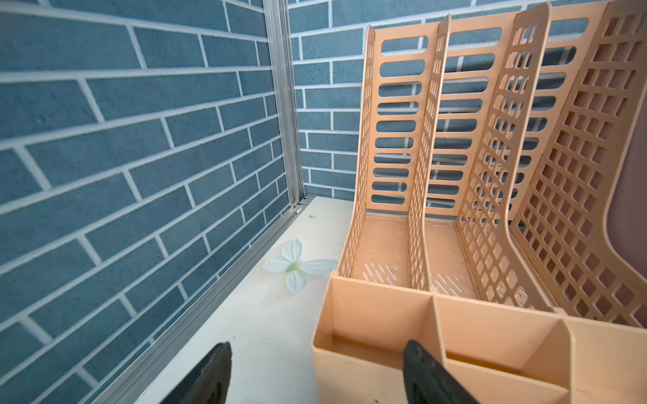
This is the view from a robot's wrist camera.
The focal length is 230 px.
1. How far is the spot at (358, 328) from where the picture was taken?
21.9 cm
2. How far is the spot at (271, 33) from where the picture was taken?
42.3 cm
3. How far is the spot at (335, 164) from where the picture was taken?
53.5 cm
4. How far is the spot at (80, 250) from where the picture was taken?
23.4 cm
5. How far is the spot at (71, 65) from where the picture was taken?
20.8 cm
